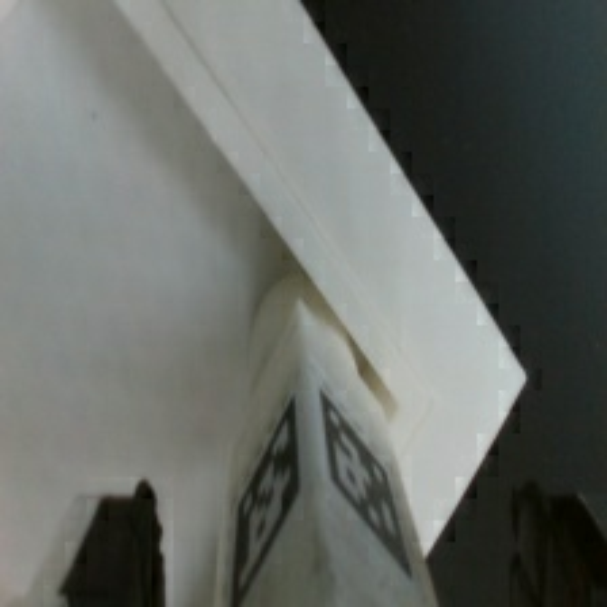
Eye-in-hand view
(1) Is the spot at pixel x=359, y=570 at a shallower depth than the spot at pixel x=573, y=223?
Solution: yes
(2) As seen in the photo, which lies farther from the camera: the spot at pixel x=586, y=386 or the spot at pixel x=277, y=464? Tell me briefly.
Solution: Farther: the spot at pixel x=586, y=386
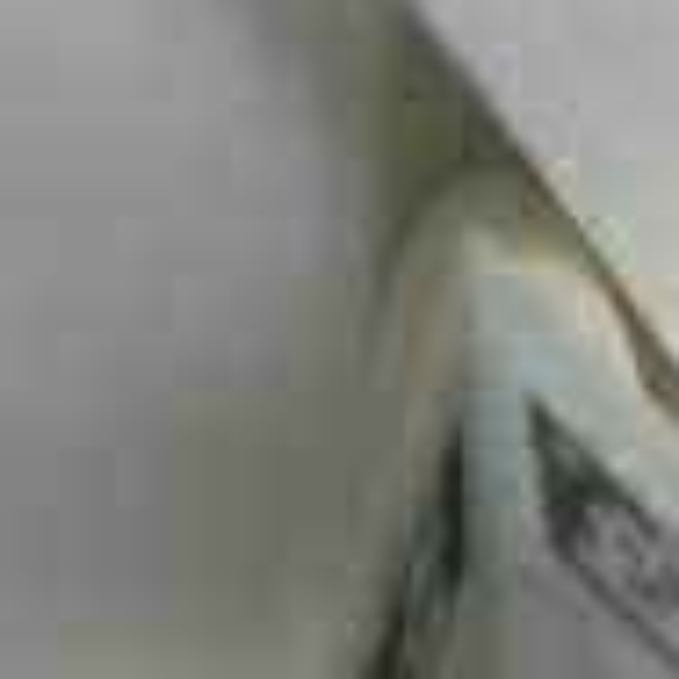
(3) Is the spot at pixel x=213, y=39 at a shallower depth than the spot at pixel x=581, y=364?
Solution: no
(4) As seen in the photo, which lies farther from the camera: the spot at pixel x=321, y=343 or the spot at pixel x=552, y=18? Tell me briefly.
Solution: Farther: the spot at pixel x=321, y=343
